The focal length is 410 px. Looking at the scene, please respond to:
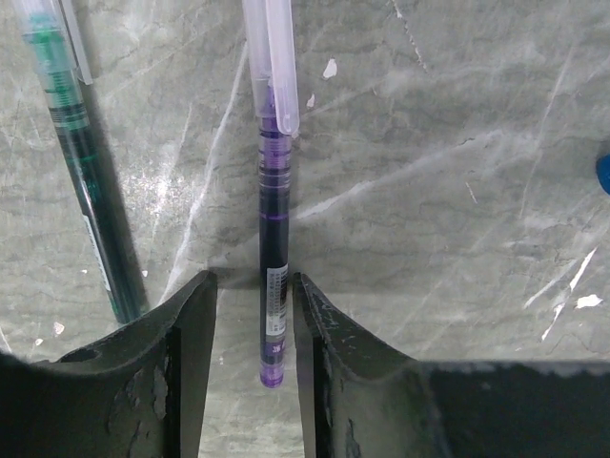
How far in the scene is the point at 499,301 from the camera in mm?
158

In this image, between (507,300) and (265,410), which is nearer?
(507,300)

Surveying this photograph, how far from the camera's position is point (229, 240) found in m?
0.14

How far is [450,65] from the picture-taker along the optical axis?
4.68 inches

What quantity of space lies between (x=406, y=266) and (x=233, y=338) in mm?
73

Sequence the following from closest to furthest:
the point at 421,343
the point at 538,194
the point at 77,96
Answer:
the point at 77,96, the point at 538,194, the point at 421,343

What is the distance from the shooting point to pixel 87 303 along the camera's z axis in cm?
15.4

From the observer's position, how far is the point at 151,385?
0.07 meters

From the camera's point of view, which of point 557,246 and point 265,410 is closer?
point 557,246

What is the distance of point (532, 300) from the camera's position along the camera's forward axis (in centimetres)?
15.9

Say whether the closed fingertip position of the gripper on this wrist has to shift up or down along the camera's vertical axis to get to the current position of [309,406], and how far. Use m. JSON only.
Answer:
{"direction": "down", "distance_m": 0.023}

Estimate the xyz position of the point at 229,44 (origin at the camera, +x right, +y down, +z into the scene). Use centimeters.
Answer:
(-2.1, -5.1, 11.3)

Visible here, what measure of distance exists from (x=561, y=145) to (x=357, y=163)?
6.2cm

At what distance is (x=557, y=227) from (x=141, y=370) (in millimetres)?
139

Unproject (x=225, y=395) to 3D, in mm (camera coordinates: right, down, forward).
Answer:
(-36, 74, 179)

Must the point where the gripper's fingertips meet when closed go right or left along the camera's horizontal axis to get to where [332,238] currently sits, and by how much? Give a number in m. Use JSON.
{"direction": "right", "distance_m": 0.027}

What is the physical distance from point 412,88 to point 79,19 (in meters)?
0.10

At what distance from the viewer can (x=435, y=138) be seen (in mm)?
129

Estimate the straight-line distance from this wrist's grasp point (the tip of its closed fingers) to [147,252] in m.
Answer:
0.04

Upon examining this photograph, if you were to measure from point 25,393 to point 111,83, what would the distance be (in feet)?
0.34

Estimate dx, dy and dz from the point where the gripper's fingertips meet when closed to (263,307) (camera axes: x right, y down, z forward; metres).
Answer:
(0.003, 0.010, 0.001)

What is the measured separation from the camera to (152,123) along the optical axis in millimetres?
123

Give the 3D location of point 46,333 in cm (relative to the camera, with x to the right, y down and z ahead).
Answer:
(-10.7, 4.3, 16.1)

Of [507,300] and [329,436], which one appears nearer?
[329,436]

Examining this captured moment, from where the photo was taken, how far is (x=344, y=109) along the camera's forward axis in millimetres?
123

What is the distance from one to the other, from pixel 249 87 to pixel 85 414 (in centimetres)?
9.6

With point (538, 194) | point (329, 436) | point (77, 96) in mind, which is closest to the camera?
point (329, 436)
